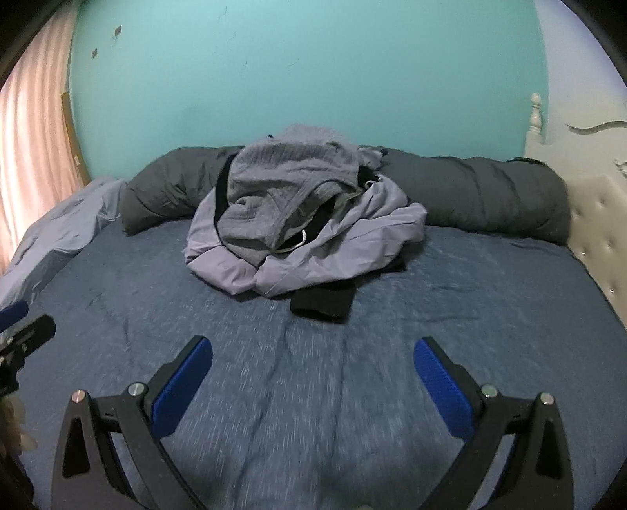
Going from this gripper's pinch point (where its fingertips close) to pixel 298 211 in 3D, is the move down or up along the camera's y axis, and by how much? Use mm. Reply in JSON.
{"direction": "up", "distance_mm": 144}

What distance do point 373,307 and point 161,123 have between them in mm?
1153

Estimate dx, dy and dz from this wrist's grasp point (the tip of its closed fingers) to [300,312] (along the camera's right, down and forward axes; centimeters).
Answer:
(-2.0, 4.4, 32.0)

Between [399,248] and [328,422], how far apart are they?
36.6 cm

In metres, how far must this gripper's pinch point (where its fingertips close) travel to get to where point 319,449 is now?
0.24

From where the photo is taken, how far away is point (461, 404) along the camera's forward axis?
0.213 ft

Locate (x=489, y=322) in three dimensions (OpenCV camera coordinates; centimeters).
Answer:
(36.9, 11.0, 38.5)

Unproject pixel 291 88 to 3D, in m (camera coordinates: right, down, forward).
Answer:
(-0.073, -0.688, 0.725)

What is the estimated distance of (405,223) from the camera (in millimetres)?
487

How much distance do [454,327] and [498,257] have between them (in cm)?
31.7

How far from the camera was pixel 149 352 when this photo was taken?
0.37 m

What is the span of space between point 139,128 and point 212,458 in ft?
4.30

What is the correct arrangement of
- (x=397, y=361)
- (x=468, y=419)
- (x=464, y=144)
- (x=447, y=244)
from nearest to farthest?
(x=468, y=419) < (x=397, y=361) < (x=447, y=244) < (x=464, y=144)

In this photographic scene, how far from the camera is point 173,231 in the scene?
0.72 meters

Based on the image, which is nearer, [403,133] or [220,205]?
[220,205]

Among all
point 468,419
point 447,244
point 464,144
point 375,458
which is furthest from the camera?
point 464,144

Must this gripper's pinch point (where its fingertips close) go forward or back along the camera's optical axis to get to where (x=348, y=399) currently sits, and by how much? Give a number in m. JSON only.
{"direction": "forward", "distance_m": 0.183}

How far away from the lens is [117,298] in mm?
476

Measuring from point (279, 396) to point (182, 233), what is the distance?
2.034 ft

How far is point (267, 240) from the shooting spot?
44.4cm

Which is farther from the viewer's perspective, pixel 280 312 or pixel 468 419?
pixel 280 312

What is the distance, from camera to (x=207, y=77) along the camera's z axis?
68.5 centimetres

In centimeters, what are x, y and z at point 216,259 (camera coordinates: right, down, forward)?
(-19.7, -2.1, 47.4)

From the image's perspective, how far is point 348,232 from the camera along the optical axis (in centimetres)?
49.9

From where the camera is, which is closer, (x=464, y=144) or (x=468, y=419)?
(x=468, y=419)

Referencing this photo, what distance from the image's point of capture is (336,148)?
440mm

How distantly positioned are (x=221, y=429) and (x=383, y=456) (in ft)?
0.75
